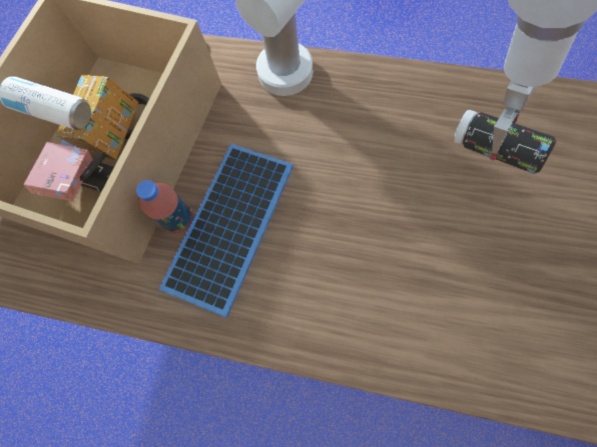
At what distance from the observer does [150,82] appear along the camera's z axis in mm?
856

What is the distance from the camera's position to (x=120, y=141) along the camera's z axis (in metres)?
0.771

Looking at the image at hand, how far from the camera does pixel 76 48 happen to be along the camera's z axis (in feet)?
2.703

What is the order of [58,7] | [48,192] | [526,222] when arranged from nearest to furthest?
[48,192] → [526,222] → [58,7]

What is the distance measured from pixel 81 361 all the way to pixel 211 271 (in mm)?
944

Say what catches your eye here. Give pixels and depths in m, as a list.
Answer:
- box (58, 171): 0.643 m
- jar (514, 147): 0.606 m
- can (45, 103): 0.652 m
- bottle (164, 206): 0.651 m

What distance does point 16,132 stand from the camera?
75.0cm

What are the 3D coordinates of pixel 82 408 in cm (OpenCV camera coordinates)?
(-69.0, 59.1, 131.2)

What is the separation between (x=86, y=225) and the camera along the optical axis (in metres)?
0.581

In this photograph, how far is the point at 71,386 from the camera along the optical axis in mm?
1336

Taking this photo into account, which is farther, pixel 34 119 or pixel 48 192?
pixel 34 119

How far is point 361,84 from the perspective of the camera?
32.35 inches

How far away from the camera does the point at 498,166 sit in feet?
2.448

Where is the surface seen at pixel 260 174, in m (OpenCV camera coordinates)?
(-0.070, -0.091, 0.758)

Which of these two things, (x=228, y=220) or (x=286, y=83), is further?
(x=286, y=83)

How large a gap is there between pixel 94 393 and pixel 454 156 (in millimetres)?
1291

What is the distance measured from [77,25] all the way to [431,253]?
80.1 cm

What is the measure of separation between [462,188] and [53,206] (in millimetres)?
766
